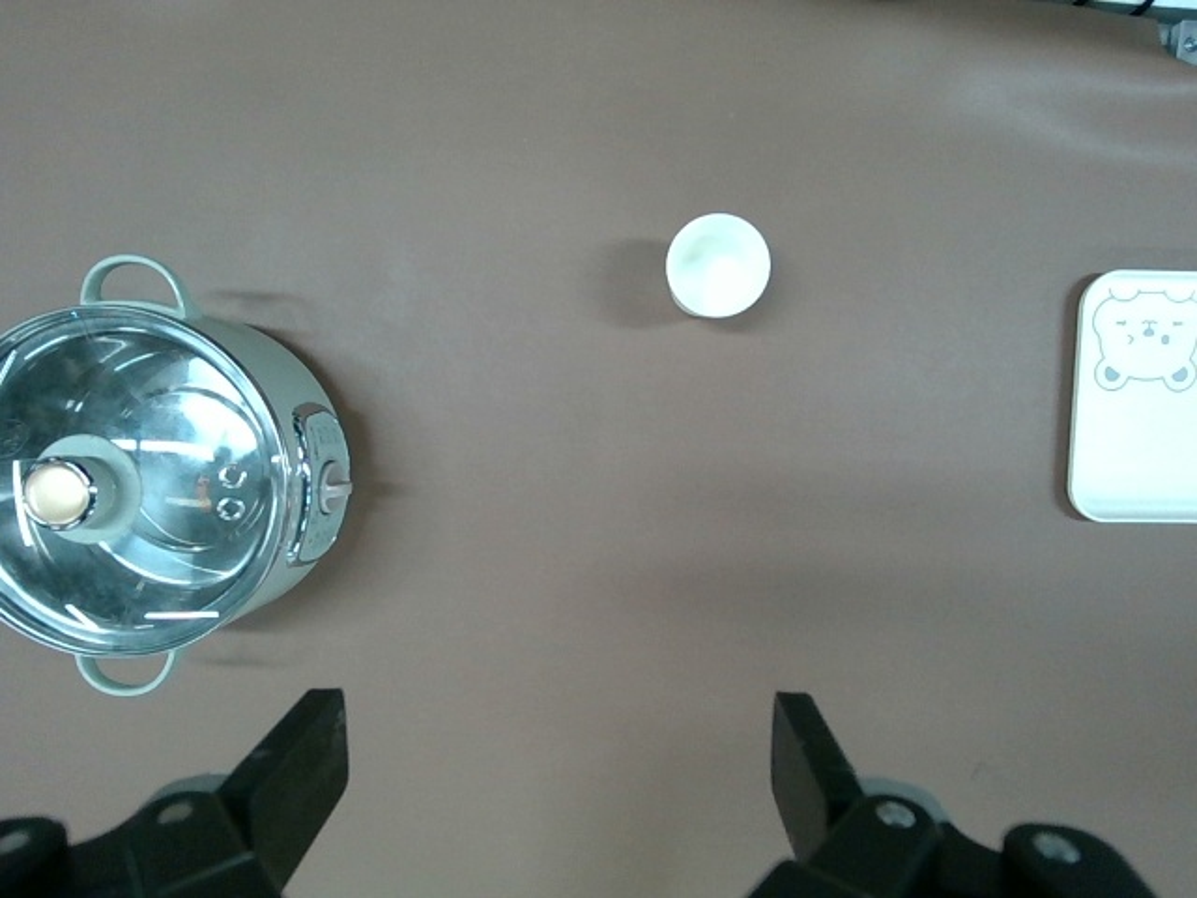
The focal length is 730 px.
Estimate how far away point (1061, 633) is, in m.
0.66
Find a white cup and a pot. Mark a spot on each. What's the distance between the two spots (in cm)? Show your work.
White cup: pixel (717, 262), depth: about 56.0 cm
Pot: pixel (176, 487), depth: about 56.0 cm
Offset in the image plane: about 45.4 cm
Depth offset = 56.0 - 56.0 = 0.0 cm
Straight-line distance = sqrt(offset in the image plane^2 + depth offset^2) = sqrt(45.4^2 + 0.0^2) = 45.4 cm
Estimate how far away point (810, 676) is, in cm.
65.0
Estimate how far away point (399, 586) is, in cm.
63.4
